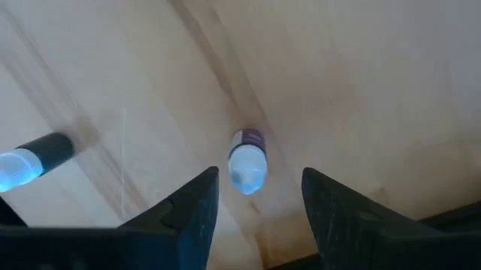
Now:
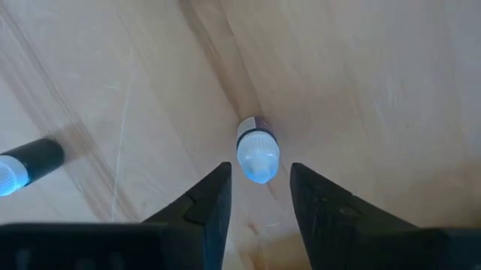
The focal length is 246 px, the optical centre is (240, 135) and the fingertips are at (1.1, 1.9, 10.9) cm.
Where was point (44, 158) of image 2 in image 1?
[56, 150]
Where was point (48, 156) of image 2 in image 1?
[59, 148]
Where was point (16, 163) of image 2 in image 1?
[31, 155]
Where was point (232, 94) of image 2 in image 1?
[228, 85]
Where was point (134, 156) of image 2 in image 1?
[138, 145]
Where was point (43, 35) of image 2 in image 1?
[42, 33]
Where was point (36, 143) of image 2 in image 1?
[48, 137]
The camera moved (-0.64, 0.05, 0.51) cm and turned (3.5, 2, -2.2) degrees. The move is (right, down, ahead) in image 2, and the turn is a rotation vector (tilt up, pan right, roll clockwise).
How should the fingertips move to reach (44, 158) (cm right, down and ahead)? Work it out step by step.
In image 1: (56, 150)
Lens distortion: small
Without the rotation = (56, 150) rotated by (-3.5, -2, 2.2) degrees = (41, 158)
Parallax in x = 41 - 44 = -3 px, too small to triangulate
Depth ≈ 12.6 cm
Right of the camera ≈ -10.2 cm
Down from the camera ≈ 1.2 cm
From the fingertips = (right, down, depth) - fingertips = (-10.2, 1.2, 12.6) - (1.1, 1.9, 10.9) = (-11.3, -0.7, 1.7) cm
Would closing now pinch that exact spot? no
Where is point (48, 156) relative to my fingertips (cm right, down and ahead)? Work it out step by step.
In image 1: (59, 148)
Lens distortion: small
Without the rotation = (59, 148) rotated by (-3.5, -2, 2.2) degrees = (44, 156)
Parallax in x = 44 - 48 = -4 px, too small to triangulate
Depth ≈ 12.8 cm
Right of the camera = (x - centre x) × depth / focal length = (48 - 240) × 12.8 / 246 = -10.0 cm
Down from the camera = (y - centre y) × depth / focal length = (156 - 135) × 12.8 / 246 = 1.1 cm
From the fingertips = (right, down, depth) - fingertips = (-10.0, 1.1, 12.8) - (1.1, 1.9, 10.9) = (-11.1, -0.8, 1.9) cm
Would closing now pinch that exact spot? no
